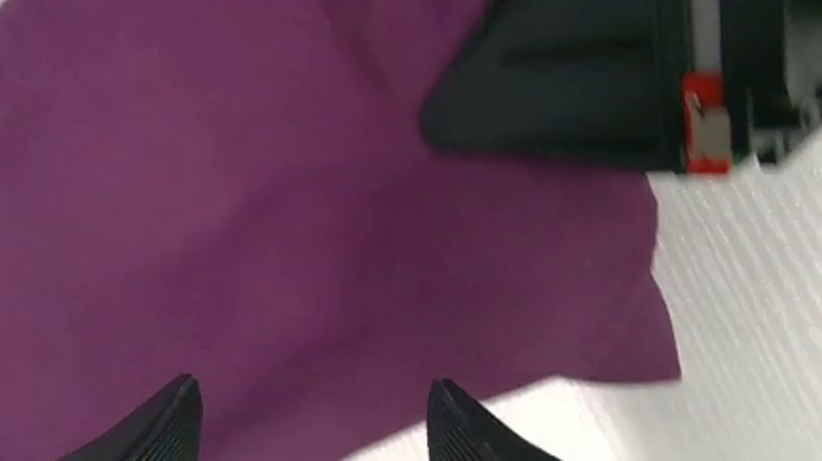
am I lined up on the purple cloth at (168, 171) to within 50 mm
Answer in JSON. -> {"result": false}
